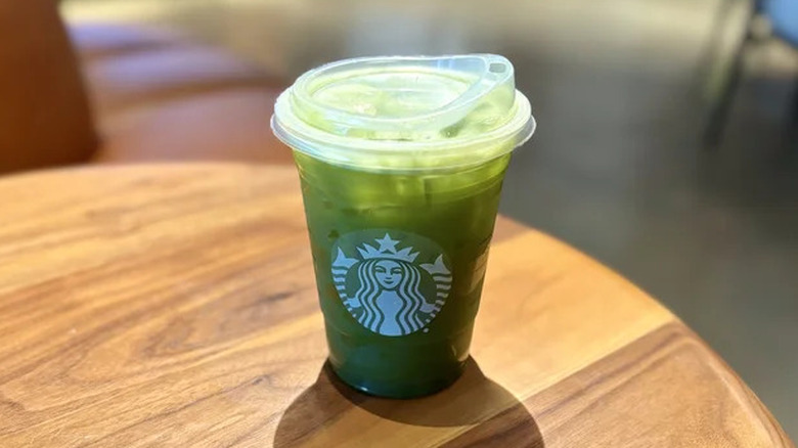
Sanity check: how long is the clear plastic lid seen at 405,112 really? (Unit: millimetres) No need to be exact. Roughly 98 mm
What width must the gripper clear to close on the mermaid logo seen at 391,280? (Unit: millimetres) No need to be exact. Roughly 48 mm
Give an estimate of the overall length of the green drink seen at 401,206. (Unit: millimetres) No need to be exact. Roughly 132 mm
